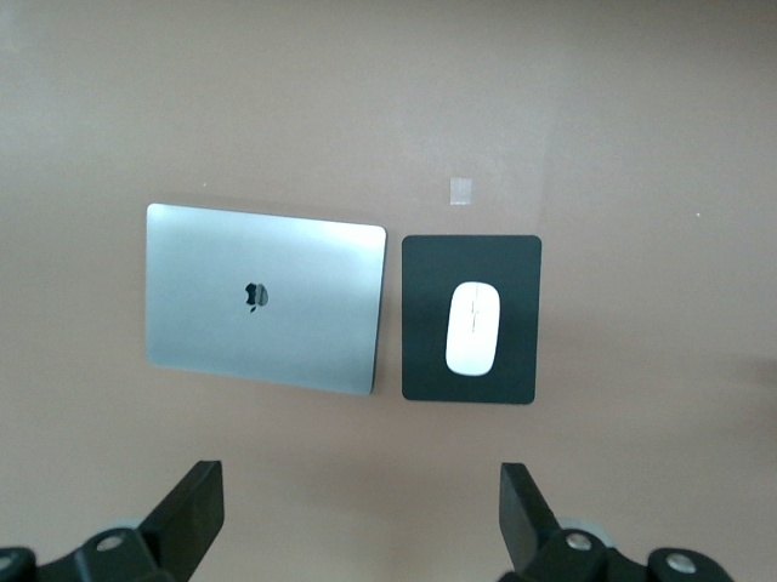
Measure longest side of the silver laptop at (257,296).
It's 0.301 metres long.
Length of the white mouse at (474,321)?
Somewhere around 0.117 metres.
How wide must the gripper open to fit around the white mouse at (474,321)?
My estimate is 0.058 metres.
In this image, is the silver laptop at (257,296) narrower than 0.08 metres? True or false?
false
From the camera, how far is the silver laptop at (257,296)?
I'd estimate 0.586 metres.
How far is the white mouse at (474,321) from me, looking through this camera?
Roughly 0.569 metres.
